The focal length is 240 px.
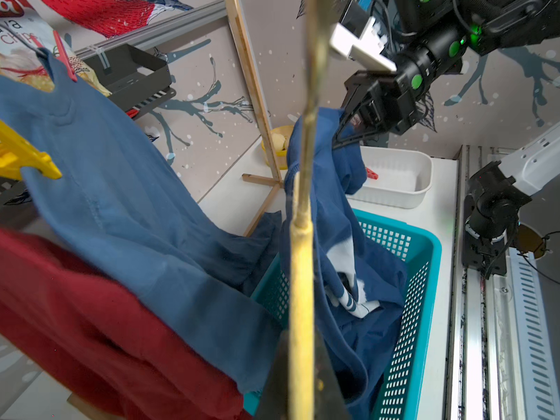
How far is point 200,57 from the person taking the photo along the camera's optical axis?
2.444 ft

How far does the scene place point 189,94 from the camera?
747 mm

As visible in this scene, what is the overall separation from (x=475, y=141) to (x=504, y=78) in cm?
16.9

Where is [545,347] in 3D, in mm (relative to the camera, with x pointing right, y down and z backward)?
(424, 204, -352)

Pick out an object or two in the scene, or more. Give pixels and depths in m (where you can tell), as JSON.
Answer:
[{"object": "pale wooden hanger", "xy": [301, 254]}, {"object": "yellow clothespin", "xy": [7, 152]}, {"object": "white tray", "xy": [403, 182], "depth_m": 0.643}, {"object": "red clothespin", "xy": [371, 174]}]

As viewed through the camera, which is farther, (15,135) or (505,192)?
(505,192)

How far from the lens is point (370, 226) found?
0.47 m

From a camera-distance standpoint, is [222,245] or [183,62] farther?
[183,62]

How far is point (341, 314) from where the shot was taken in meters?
0.36

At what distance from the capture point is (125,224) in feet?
0.60

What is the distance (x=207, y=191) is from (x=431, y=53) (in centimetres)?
73.2

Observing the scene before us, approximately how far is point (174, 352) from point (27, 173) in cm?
14.0

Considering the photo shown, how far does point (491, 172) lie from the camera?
0.40 m

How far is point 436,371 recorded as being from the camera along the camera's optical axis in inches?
14.60

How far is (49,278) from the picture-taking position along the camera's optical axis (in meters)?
0.14

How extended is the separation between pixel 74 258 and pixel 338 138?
276 mm

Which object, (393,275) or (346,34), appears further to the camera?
(393,275)

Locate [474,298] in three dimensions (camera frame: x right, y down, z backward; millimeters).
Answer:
(363, 155, -419)
